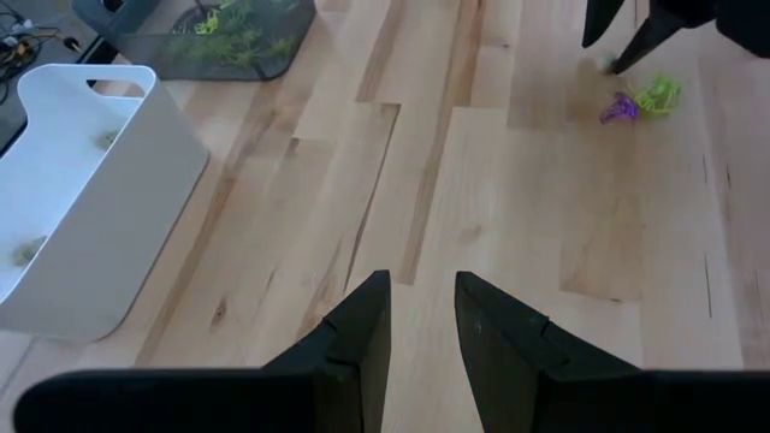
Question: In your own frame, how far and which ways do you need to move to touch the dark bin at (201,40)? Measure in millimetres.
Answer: left by 182 / up by 89 / forward by 289

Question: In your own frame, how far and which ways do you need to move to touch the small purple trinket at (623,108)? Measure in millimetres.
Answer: right by 162 / up by 35 / forward by 198

